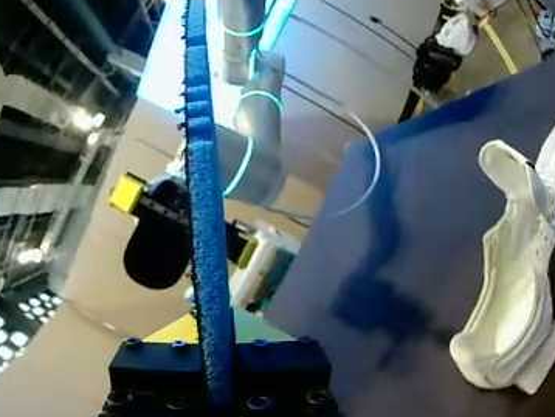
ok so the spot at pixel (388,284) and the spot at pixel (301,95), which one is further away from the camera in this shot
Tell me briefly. The spot at pixel (301,95) is more distant.
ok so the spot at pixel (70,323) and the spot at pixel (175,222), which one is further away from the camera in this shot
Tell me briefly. The spot at pixel (70,323) is more distant.
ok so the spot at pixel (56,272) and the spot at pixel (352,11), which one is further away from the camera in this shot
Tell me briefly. The spot at pixel (56,272) is more distant.
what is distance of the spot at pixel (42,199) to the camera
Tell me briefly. 5.08 m.
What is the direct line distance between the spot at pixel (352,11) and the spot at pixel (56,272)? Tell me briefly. 7.11 m
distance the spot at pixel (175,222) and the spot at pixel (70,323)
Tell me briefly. Around 2.84 m.
